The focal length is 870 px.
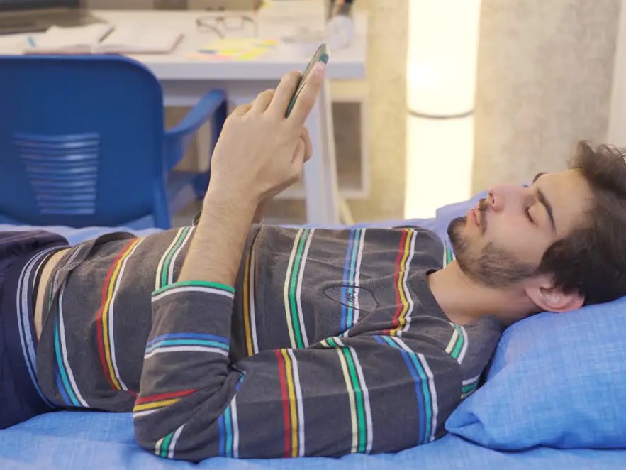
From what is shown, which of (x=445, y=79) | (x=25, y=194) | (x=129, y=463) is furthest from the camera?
(x=445, y=79)

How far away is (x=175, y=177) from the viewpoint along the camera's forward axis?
6.91ft

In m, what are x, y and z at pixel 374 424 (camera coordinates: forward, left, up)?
(1.06, -0.08, -0.23)

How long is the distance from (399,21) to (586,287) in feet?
5.28

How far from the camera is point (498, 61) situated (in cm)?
265

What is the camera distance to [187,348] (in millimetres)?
1046

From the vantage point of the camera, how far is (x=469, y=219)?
4.03 ft

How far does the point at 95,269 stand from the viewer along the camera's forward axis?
4.11ft

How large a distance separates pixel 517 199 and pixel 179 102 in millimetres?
1129

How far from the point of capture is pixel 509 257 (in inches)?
46.5

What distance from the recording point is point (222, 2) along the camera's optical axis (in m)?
2.61

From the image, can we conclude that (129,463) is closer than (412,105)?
Yes

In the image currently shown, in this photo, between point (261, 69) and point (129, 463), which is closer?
point (129, 463)

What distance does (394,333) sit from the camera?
1.13 m

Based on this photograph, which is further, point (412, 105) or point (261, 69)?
point (412, 105)

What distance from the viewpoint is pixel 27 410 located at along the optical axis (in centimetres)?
123

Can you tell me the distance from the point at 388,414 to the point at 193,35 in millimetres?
1466

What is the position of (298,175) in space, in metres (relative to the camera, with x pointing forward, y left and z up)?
(1.18, 0.02, 0.08)

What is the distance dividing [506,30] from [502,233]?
1.58 meters

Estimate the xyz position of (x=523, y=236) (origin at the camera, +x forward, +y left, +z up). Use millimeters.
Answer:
(1179, -288, -1)

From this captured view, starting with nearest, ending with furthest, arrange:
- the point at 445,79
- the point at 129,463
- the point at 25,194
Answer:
the point at 129,463, the point at 25,194, the point at 445,79

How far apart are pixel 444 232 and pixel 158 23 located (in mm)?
1183

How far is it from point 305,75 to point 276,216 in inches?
71.7
